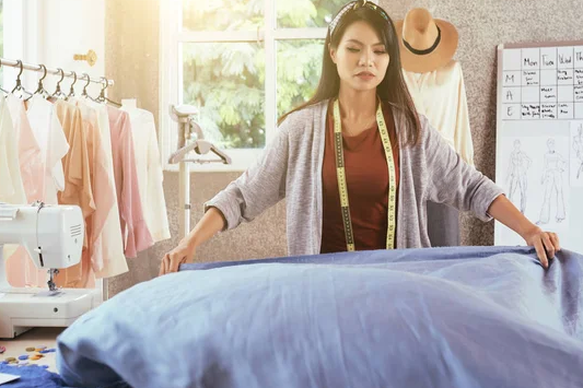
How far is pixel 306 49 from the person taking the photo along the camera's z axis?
3.94m

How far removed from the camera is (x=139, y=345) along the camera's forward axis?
0.69 m

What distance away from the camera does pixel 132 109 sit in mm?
3568

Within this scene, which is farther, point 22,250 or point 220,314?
point 22,250

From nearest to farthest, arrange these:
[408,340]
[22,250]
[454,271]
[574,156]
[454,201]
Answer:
[408,340], [454,271], [454,201], [22,250], [574,156]

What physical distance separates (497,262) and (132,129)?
2661mm

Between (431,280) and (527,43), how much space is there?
326 centimetres

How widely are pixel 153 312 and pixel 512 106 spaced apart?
3.25 m

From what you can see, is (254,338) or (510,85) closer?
(254,338)

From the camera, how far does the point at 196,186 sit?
3.94m

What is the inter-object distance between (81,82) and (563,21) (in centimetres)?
258

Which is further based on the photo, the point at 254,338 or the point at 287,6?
the point at 287,6

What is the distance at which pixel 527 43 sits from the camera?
143 inches

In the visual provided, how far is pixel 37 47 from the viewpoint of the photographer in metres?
3.52

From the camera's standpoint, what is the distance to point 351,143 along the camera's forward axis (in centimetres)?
187

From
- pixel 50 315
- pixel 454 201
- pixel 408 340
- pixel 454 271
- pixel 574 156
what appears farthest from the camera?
pixel 574 156

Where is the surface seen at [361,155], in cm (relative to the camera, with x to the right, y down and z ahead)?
(19, -10, 185)

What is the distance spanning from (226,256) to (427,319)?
3.33 metres

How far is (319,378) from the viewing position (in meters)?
0.62

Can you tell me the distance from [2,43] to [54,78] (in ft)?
1.23

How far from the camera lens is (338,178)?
1.84 m

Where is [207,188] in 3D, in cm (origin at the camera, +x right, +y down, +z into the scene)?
(-48, -3, 393)

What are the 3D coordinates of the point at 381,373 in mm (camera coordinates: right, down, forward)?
(80, 160, 616)
